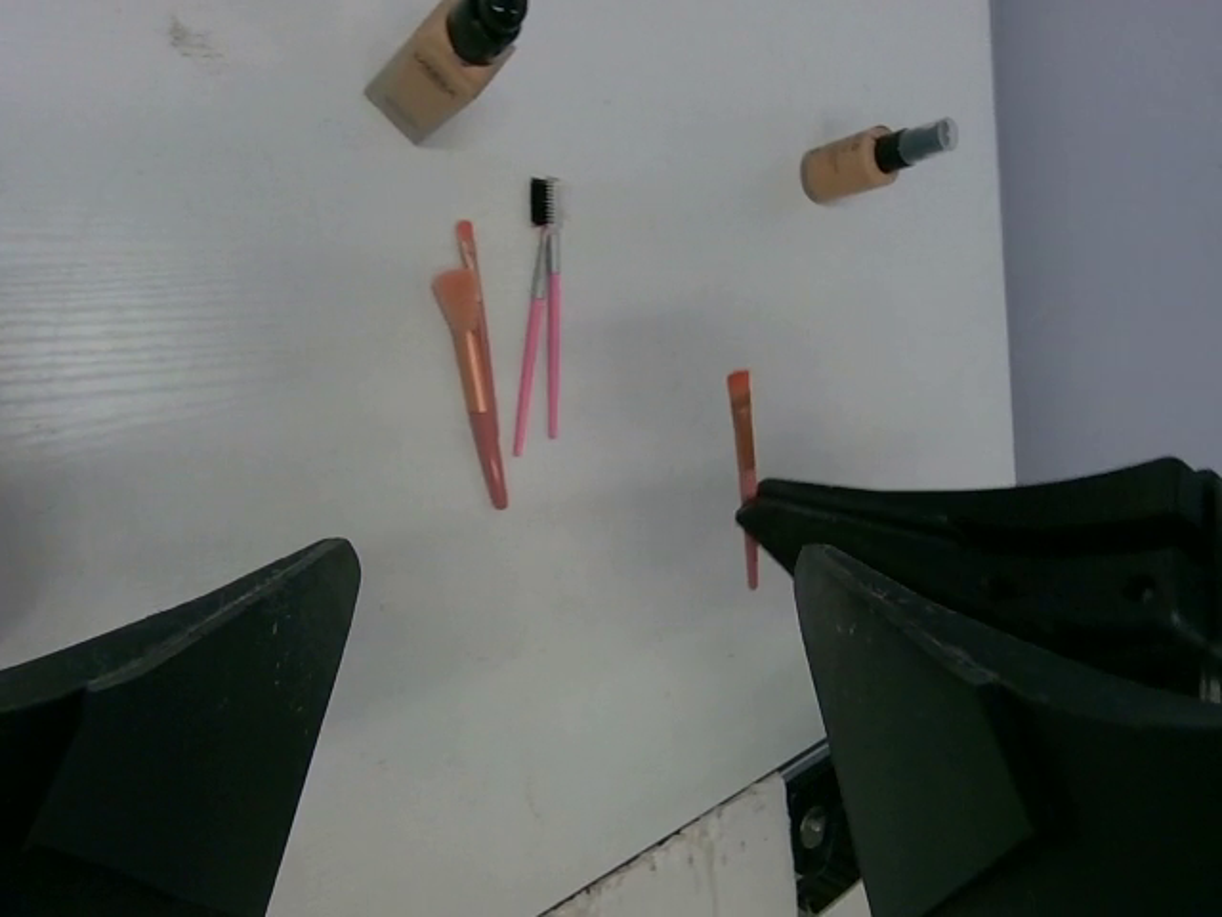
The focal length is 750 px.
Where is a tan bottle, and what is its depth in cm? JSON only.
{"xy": [867, 161], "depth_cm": 45.0}
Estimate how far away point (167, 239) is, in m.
0.286
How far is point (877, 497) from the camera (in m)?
0.230
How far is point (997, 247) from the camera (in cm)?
63.2
